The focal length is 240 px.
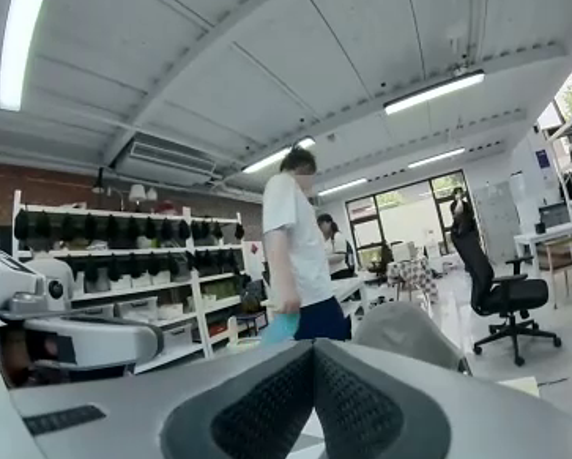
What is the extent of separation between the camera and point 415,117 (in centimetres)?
337.5

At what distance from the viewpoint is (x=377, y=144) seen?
168.44 inches

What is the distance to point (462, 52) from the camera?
1.915m

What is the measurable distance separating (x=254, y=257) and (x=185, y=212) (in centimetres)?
143.7

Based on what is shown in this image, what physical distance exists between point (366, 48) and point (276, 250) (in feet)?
7.601

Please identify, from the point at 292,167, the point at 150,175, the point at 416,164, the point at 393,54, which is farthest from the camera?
the point at 416,164

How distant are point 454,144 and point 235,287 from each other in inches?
200.38

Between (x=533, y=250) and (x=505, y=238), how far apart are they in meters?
3.174

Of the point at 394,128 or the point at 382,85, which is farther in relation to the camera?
the point at 394,128

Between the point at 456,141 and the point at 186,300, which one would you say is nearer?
the point at 186,300

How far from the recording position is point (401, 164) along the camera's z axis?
485.9 cm

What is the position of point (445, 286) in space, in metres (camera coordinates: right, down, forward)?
(2.957, 1.093, 3.819)

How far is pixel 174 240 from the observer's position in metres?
3.146

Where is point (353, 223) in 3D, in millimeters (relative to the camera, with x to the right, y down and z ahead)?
(1622, -149, 5540)

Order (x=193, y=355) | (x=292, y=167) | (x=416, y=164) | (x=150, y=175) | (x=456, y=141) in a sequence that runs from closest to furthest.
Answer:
(x=292, y=167) < (x=193, y=355) < (x=150, y=175) < (x=456, y=141) < (x=416, y=164)

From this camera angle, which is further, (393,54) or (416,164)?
(416,164)

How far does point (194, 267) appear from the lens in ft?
10.639

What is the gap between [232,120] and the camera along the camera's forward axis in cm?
297.9

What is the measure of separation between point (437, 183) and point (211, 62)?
194.06 inches

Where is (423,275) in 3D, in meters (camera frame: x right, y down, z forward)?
(1.965, 0.676, 3.064)

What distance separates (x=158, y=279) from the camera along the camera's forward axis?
2.818m

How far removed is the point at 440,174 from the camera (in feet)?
15.069

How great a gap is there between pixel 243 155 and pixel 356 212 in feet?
9.745
